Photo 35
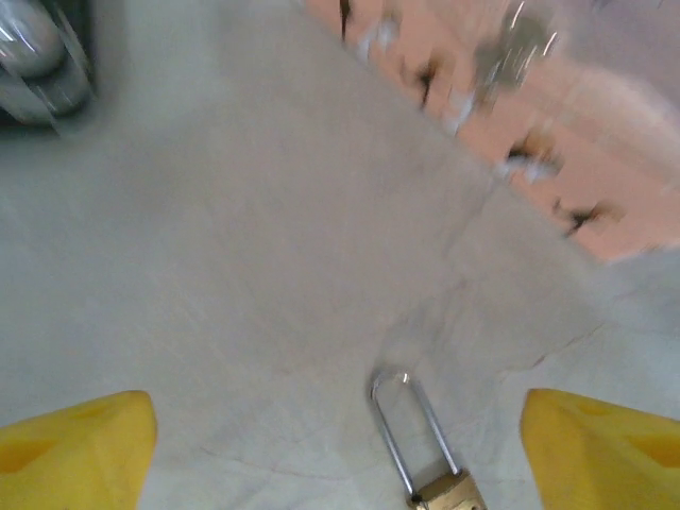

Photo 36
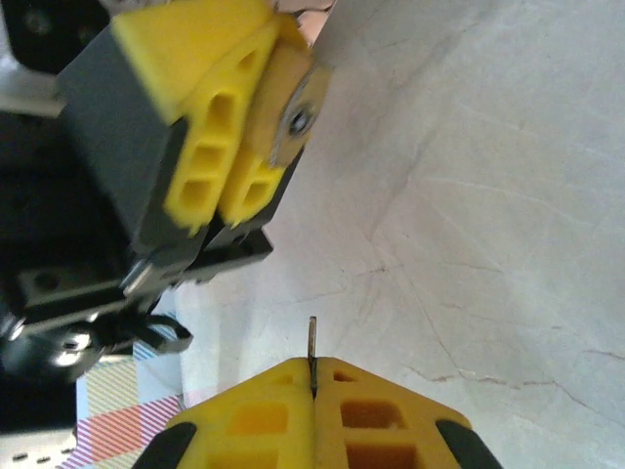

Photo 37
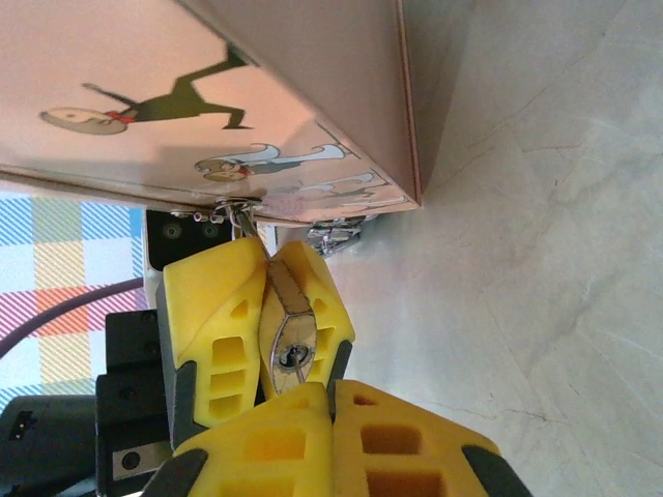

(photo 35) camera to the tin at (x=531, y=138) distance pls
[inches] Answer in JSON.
{"estimate_in": 8}

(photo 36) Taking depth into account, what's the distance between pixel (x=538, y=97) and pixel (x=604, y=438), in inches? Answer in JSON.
{"estimate_in": 4}

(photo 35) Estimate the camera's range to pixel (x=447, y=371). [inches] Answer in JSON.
{"estimate_in": 8}

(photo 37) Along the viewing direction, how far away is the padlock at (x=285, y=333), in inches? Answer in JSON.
{"estimate_in": 4}

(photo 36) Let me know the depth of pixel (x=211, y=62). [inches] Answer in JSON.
{"estimate_in": 4}

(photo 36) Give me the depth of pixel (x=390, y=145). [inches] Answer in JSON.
{"estimate_in": 7}

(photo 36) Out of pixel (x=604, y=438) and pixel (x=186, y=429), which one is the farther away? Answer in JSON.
{"estimate": "pixel (x=604, y=438)"}

